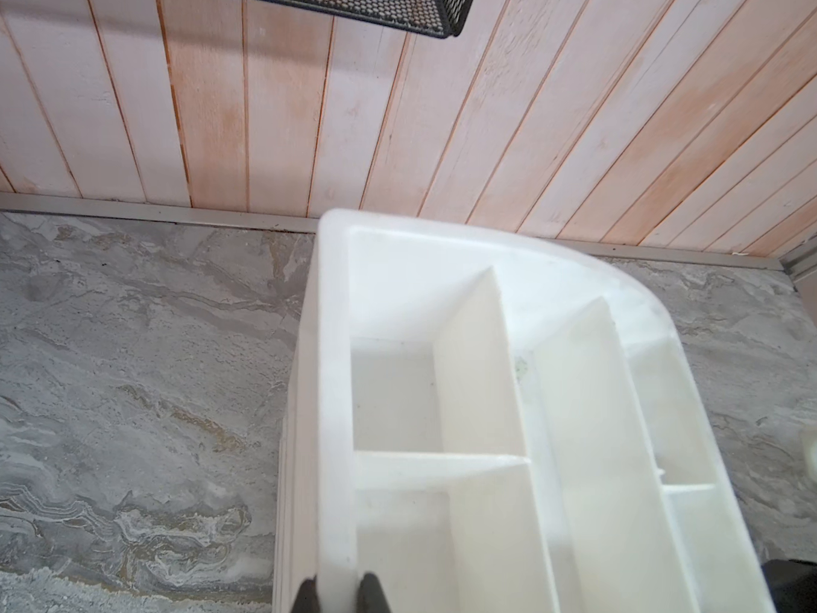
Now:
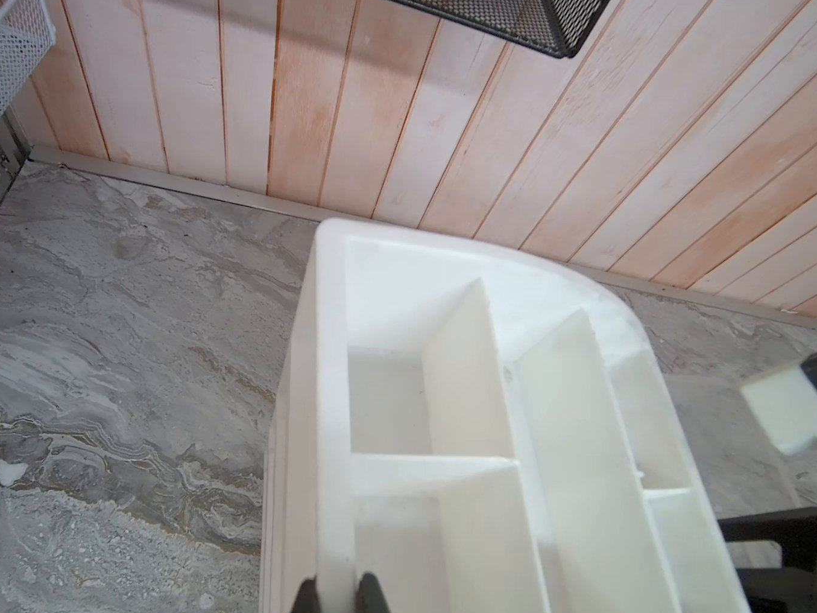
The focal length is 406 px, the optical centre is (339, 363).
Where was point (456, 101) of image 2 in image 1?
[370, 85]
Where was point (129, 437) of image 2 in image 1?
[59, 495]
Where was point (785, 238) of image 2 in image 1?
[726, 182]
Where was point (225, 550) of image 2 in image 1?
[174, 599]
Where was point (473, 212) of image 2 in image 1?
[410, 196]
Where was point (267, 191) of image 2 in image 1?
[191, 203]
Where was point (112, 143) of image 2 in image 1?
[13, 174]
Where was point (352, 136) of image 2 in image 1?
[268, 135]
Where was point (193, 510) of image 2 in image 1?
[136, 562]
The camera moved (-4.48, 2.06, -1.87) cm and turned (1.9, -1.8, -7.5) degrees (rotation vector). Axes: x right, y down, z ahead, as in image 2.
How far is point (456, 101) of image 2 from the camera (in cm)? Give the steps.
Same point in image 1: (370, 85)
Lens distortion: small, but non-square pixels can throw off triangulation
Estimated depth ≈ 40.3 cm
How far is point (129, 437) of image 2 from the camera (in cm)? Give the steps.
Same point in image 1: (59, 495)
Lens distortion: small, but non-square pixels can throw off triangulation
Estimated depth ≈ 34.0 cm
